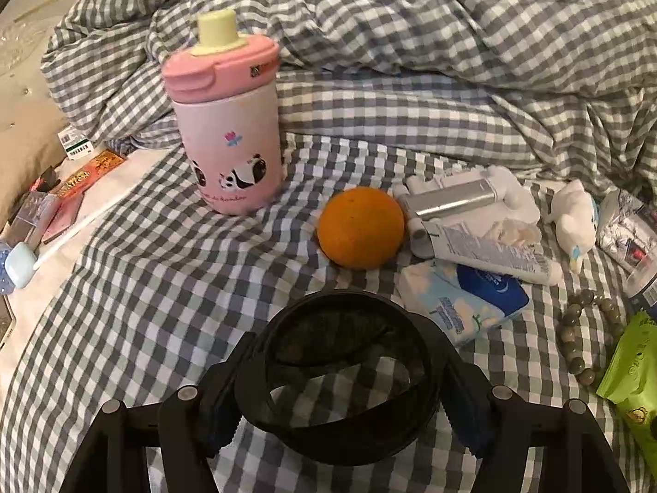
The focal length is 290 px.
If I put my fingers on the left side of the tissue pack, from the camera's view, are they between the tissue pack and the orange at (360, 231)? yes
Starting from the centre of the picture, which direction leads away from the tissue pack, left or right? left
